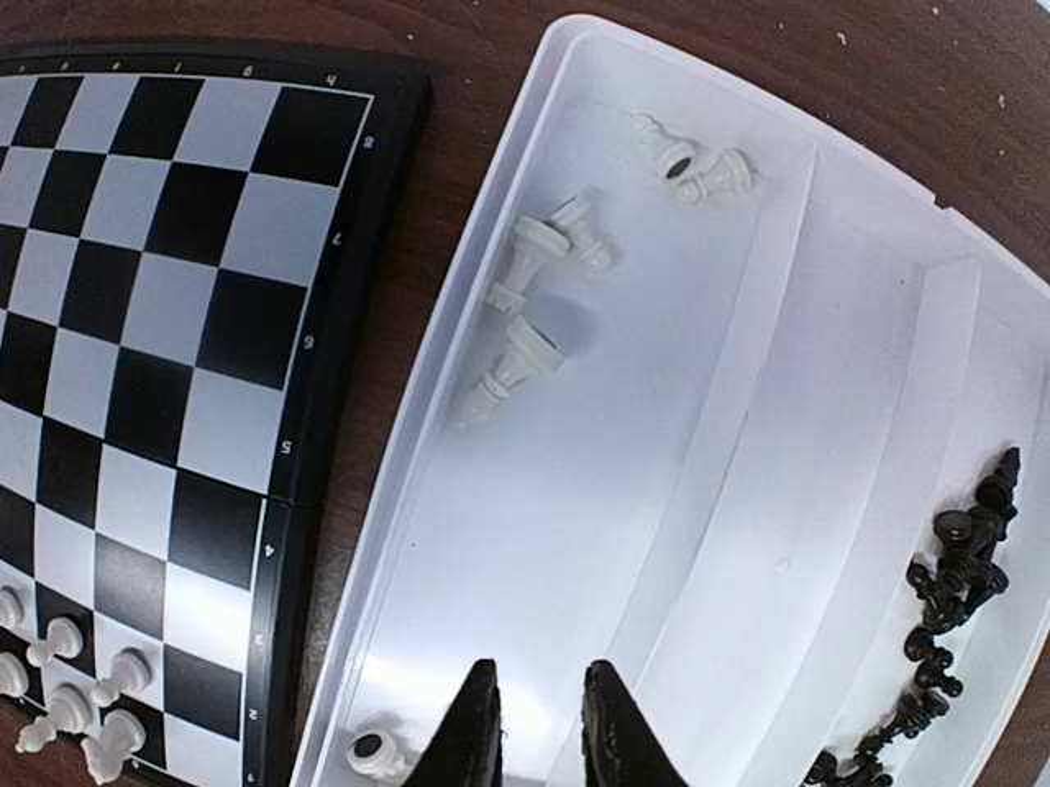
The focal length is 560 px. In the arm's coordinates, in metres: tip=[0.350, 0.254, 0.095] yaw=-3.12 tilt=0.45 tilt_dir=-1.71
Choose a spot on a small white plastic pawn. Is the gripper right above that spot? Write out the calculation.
Small white plastic pawn: at (530, 353)
Going straight down, the gripper lands at: (523, 569)
Gap right in the picture ≈ 0.002 m
Gap up in the picture ≈ 0.066 m
Picture right, in the arm's axes = (cos(yaw), sin(yaw)) = (cos(-3.12), sin(-3.12)) = (-1.000, -0.022)
Picture up, in the arm's axes = (-sin(yaw), cos(yaw)) = (0.022, -1.000)
Move = gap right × picture right + gap up × picture up = 0.002 × (-1.000, -0.022) + 0.066 × (0.022, -1.000) = (-0.001, -0.066) m
Goal = tip + move = (0.350, 0.254) + (-0.001, -0.066) = (0.349, 0.188) m
Length of the move = √((-0.001)² + (-0.066)²) = 0.066 m
Lined up (within 0.02 m)? 0.066 ≥ 0.02, so no
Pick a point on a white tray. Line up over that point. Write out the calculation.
White tray: at (808, 356)
Going straight down, the gripper lands at: (523, 569)
Gap right in the picture ≈ 0.101 m
Gap up in the picture ≈ 0.067 m
Picture right, in the arm's axes = (cos(yaw), sin(yaw)) = (cos(-3.12), sin(-3.12)) = (-1.000, -0.022)
Picture up, in the arm's axes = (-sin(yaw), cos(yaw)) = (0.022, -1.000)
Move = gap right × picture right + gap up × picture up = 0.101 × (-1.000, -0.022) + 0.067 × (0.022, -1.000) = (-0.100, -0.069) m
Goal = tip + move = (0.350, 0.254) + (-0.100, -0.069) = (0.250, 0.185) m
Length of the move = √((-0.100)² + (-0.069)²) = 0.121 m
Already lined up (within 0.02 m)? 0.121 ≥ 0.02, so no
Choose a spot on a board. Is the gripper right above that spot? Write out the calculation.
Board: at (199, 192)
Going straight down, the gripper lands at: (523, 569)
Gap right in the picture ≈ -0.102 m
Gap up in the picture ≈ 0.121 m
Picture right, in the arm's axes = (cos(yaw), sin(yaw)) = (cos(-3.12), sin(-3.12)) = (-1.000, -0.022)
Picture up, in the arm's axes = (-sin(yaw), cos(yaw)) = (0.022, -1.000)
Move = gap right × picture right + gap up × picture up = -0.102 × (-1.000, -0.022) + 0.121 × (0.022, -1.000) = (0.105, -0.119) m
Goal = tip + move = (0.350, 0.254) + (0.105, -0.119) = (0.455, 0.135) m
Length of the move = √(0.105² + (-0.119)²) = 0.159 m
Lined up (within 0.02 m)? 0.159 ≥ 0.02, so no
